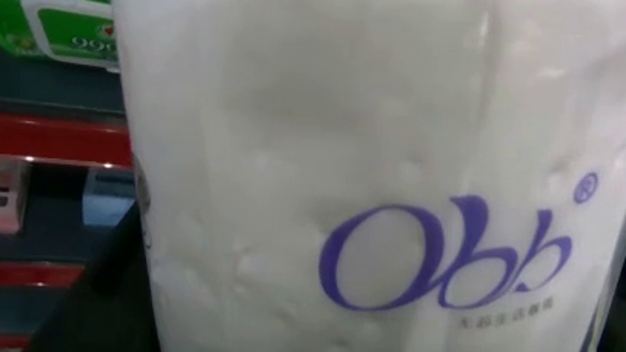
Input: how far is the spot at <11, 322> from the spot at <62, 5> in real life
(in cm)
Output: 92.8
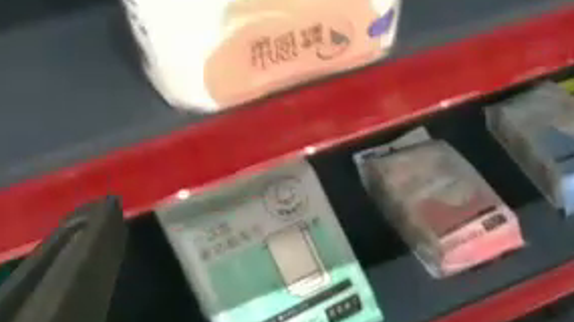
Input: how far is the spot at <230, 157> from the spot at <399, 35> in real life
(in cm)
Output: 13.2
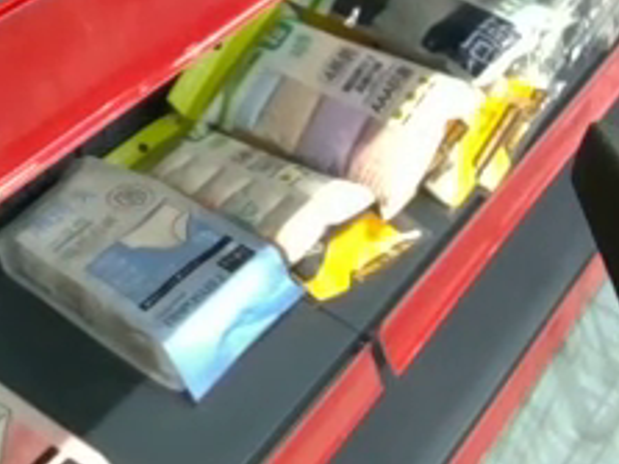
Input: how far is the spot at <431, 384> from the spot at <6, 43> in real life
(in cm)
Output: 95.7
